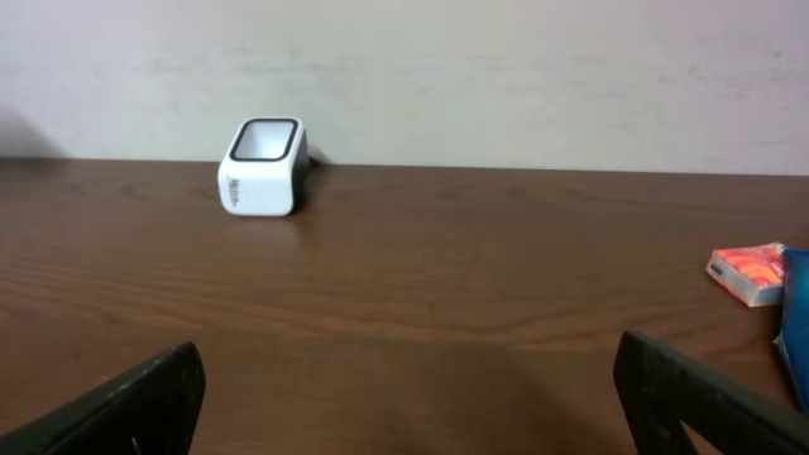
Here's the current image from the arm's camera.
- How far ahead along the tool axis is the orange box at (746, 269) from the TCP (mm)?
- 228 mm
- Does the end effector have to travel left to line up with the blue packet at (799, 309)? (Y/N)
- N
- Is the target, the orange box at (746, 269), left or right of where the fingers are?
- Right
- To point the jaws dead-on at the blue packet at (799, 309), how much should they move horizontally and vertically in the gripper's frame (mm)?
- Right: 283 mm, down: 103 mm
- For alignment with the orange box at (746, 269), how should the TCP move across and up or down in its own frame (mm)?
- Right: 291 mm, down: 105 mm
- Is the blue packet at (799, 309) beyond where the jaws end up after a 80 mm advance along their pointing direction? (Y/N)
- Y
